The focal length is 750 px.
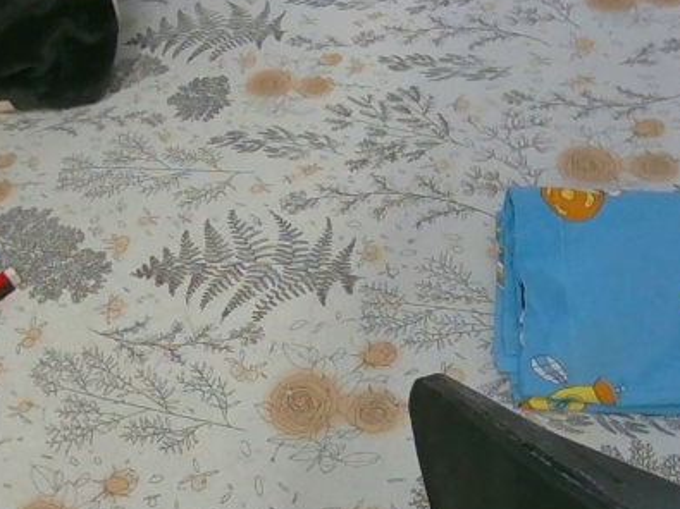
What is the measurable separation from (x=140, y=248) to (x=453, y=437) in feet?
1.440

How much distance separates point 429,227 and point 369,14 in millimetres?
267

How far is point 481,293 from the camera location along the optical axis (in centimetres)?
48.7

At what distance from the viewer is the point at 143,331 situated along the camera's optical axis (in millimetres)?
484

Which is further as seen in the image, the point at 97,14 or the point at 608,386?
the point at 97,14

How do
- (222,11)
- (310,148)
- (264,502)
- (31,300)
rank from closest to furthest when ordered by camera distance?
(264,502) → (31,300) → (310,148) → (222,11)

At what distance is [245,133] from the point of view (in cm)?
60.8

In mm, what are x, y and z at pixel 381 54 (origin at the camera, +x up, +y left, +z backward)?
(170, -32, -659)

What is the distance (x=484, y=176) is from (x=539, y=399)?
0.608 feet

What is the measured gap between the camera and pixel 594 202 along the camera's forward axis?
495 millimetres

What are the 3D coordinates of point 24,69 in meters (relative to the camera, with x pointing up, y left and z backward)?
(0.165, 0.277, -0.628)

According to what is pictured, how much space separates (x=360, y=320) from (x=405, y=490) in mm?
115

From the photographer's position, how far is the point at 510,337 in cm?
45.1

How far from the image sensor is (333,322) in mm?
479

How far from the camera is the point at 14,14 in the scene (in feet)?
1.995

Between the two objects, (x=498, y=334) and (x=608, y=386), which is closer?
(x=608, y=386)

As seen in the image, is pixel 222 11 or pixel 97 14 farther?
pixel 222 11

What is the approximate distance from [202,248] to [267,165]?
92mm

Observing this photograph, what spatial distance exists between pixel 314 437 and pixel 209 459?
62 millimetres

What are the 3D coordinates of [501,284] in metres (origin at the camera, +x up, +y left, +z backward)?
(-0.019, -0.096, -0.481)

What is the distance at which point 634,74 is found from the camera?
0.611 metres

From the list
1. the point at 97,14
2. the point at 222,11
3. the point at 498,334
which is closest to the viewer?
the point at 498,334

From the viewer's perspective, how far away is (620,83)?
1.988 ft
